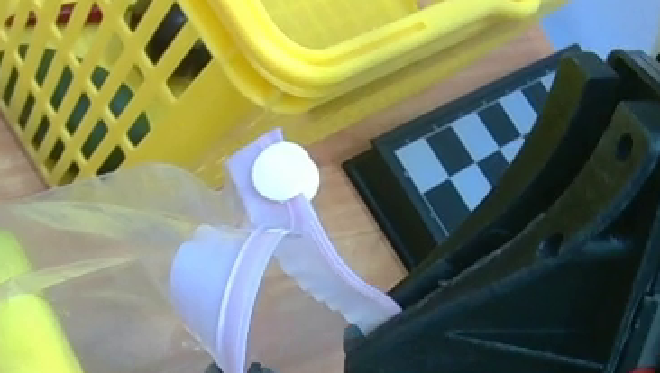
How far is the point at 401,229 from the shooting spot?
0.57m

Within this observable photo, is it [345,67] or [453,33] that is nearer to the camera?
[345,67]

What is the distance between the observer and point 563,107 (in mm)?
242

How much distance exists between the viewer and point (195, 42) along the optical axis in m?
0.28

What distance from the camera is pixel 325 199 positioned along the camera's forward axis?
0.56 m

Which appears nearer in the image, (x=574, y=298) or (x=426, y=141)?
(x=574, y=298)

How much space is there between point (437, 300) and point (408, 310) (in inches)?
0.40

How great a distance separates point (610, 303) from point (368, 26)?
468 mm

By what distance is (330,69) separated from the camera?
0.25 m

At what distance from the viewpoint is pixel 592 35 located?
2.782 feet

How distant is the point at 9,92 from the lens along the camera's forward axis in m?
0.43

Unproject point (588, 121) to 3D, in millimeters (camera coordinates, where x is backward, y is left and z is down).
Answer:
(-235, -73, -18)

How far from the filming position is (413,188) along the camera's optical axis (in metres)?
0.56

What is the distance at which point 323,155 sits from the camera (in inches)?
22.84

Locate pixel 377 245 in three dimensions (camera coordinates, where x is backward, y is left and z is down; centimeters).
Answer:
(-57.1, -3.3, 4.4)

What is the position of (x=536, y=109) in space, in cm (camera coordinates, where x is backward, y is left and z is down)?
(-69.1, -17.2, -6.3)

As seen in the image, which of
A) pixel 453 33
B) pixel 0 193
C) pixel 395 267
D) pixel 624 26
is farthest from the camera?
pixel 624 26

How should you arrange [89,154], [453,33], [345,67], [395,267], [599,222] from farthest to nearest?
1. [395,267]
2. [89,154]
3. [453,33]
4. [345,67]
5. [599,222]

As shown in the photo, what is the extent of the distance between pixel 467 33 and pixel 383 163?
0.24 m

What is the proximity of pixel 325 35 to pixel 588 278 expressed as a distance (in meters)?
0.43

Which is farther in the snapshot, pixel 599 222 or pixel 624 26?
pixel 624 26

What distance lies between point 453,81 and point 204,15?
446 mm

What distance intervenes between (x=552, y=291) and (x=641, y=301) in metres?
0.02
